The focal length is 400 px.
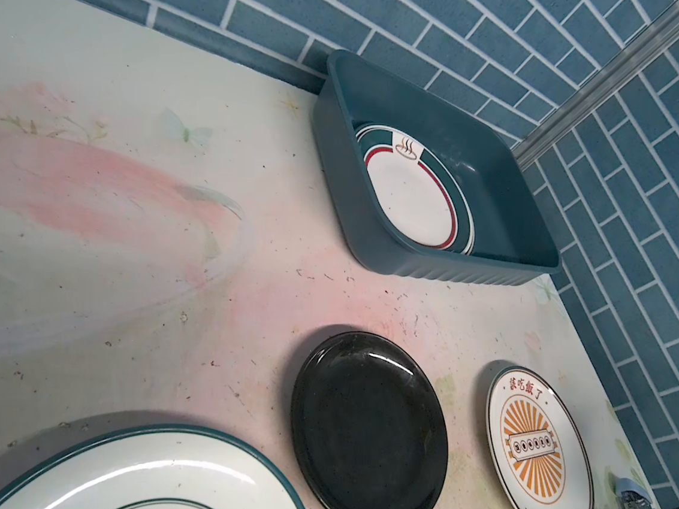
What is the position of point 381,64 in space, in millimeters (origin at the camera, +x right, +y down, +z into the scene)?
(60, -231, 559)

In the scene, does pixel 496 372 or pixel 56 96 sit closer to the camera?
pixel 56 96

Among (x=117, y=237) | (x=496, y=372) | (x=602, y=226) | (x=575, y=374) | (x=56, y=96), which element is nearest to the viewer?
(x=117, y=237)

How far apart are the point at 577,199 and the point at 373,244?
0.538 metres

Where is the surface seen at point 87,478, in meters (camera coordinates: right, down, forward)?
(-0.126, 0.107, 0.214)

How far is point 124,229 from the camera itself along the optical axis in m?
0.311

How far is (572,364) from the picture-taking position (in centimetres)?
56.6

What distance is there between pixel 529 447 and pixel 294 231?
1.118ft

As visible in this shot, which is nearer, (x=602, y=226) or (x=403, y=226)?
(x=403, y=226)

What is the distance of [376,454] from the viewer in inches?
12.13

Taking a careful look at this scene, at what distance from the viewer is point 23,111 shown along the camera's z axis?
0.322 m

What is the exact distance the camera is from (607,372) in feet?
2.110

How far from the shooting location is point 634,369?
609 mm

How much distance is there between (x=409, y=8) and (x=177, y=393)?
46.5 cm

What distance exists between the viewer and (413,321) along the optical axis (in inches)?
16.59

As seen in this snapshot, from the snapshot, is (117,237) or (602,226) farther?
(602,226)

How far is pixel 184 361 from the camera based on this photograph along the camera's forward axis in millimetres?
283

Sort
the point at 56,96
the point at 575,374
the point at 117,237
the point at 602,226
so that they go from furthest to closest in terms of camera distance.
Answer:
the point at 602,226, the point at 575,374, the point at 56,96, the point at 117,237

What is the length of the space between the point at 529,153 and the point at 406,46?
38.7 cm

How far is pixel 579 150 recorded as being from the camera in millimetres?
720

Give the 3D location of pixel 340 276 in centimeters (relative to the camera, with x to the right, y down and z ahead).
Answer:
(0.3, 2.3, 39.8)

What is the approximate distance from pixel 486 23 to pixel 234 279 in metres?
0.463

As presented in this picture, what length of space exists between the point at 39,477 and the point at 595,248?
2.562 ft
